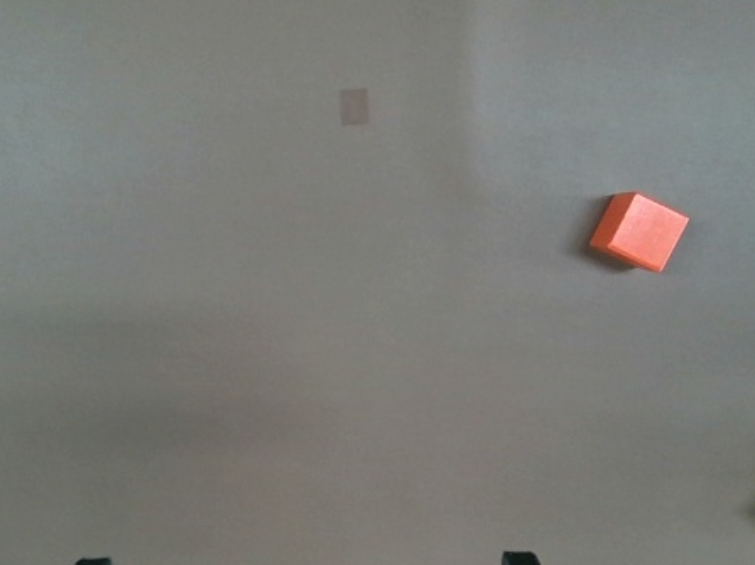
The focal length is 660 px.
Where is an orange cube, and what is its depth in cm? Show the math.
Position in the image: (639, 231)
Opposite edges: (605, 214), (673, 248)
Span in pixels = √((673 − 605)² + (248 − 214)²) = 76 px
Physical span ≈ 6.0 cm
Depth = focal length × physical span ÷ span in pixels = 660 × 6.0 ÷ 76 = 52.1 cm
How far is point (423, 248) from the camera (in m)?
0.572
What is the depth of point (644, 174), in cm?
55.8
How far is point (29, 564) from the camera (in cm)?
62.8
